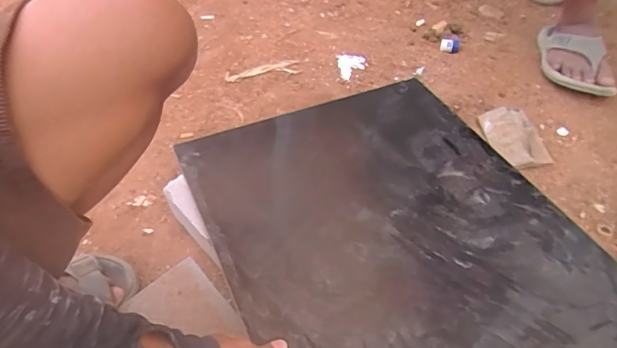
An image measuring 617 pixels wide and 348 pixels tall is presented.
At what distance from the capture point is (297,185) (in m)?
0.665

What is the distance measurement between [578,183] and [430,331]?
468 millimetres

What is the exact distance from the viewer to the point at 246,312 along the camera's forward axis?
51.4 cm

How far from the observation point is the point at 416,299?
533 millimetres

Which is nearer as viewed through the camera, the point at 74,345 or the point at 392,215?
the point at 74,345

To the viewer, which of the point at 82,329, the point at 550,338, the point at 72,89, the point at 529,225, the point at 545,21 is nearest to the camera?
the point at 72,89

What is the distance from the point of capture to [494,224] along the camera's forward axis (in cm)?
61.1

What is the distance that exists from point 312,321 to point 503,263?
0.259 metres

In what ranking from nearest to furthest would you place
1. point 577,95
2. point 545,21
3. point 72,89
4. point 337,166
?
1. point 72,89
2. point 337,166
3. point 577,95
4. point 545,21

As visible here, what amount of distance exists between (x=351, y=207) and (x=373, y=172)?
77 mm

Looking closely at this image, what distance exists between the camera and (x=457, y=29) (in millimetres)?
1091

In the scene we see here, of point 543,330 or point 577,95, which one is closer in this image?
point 543,330

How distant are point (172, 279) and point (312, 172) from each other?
26.2cm

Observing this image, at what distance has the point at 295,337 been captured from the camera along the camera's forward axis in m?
0.495

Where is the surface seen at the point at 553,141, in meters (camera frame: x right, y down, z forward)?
(0.468, -0.063, 0.841)

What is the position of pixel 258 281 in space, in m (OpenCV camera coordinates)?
(-0.062, 0.133, 0.542)

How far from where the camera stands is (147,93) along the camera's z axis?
0.329 meters

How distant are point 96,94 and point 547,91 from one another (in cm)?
89.1

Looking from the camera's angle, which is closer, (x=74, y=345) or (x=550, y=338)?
(x=74, y=345)

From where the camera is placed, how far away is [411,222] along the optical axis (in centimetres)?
61.0

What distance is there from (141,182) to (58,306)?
1.621 ft

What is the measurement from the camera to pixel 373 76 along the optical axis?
0.962 m

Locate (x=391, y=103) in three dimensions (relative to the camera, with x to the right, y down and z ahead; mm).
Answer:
(149, -127, 791)
